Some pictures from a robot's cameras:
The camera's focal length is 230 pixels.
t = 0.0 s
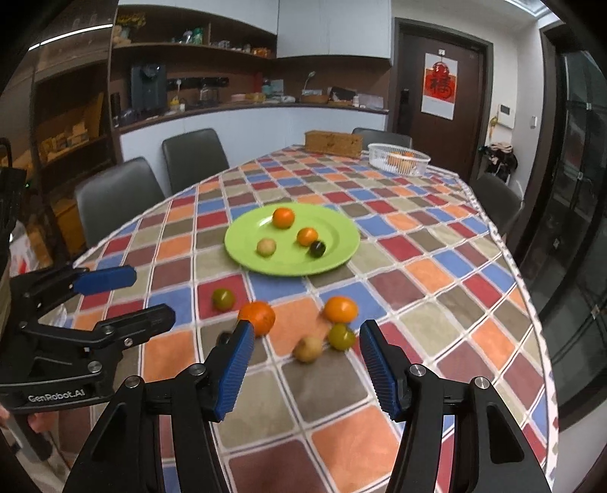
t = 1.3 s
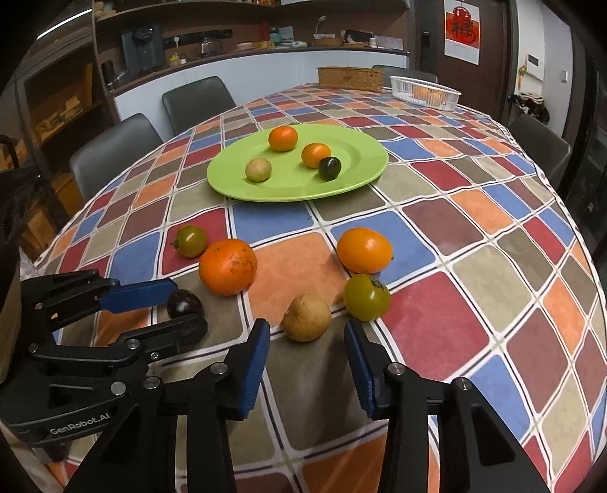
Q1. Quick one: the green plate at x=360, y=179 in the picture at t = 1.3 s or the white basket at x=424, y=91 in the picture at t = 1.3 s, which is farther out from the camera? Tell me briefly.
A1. The white basket sits farther back.

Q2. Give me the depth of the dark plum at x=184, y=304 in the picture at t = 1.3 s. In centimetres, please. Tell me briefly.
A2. Depth: 13.0 cm.

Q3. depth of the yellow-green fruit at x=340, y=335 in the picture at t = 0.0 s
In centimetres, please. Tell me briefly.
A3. Roughly 22.2 cm.

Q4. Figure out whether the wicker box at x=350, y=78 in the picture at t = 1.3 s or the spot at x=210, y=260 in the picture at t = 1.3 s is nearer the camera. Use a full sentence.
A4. The nearer one is the spot at x=210, y=260 in the picture at t = 1.3 s.

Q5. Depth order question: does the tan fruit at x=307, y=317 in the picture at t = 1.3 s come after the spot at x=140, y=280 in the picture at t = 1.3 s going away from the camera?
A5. no

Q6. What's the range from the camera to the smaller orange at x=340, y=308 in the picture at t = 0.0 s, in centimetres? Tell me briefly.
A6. About 24.8 cm from the camera.

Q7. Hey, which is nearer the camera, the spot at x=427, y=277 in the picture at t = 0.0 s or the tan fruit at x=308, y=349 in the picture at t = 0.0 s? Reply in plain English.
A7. The tan fruit at x=308, y=349 in the picture at t = 0.0 s, it seems.

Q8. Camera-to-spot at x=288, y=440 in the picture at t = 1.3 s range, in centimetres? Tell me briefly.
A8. Close to 9.5 cm.

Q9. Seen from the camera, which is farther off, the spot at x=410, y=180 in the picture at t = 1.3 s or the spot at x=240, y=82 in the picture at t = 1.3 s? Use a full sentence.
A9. The spot at x=240, y=82 in the picture at t = 1.3 s is the farther one.

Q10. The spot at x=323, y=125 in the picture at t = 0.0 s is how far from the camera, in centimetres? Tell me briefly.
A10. 179.8 cm, roughly.

